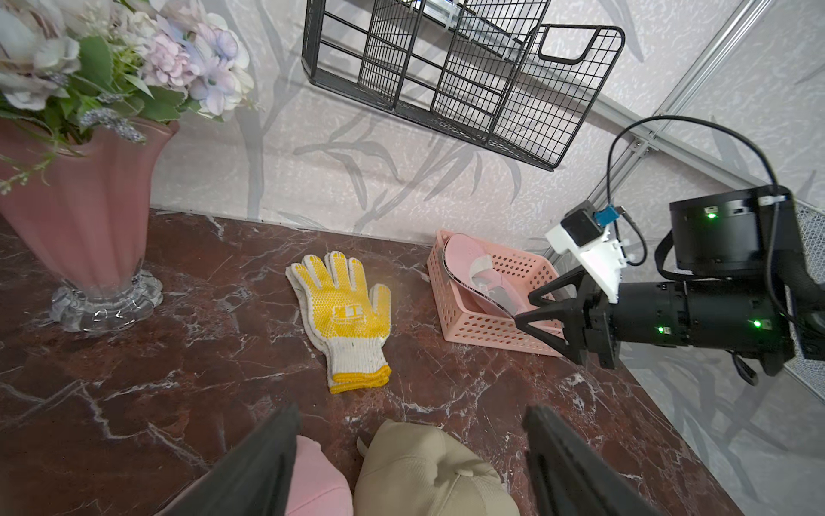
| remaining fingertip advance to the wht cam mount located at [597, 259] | 0.184 metres. |
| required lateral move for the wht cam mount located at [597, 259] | Right. |
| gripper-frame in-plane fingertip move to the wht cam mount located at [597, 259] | 0.179 metres right; 0.040 metres down. |
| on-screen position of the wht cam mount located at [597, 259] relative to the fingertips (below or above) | Above. |
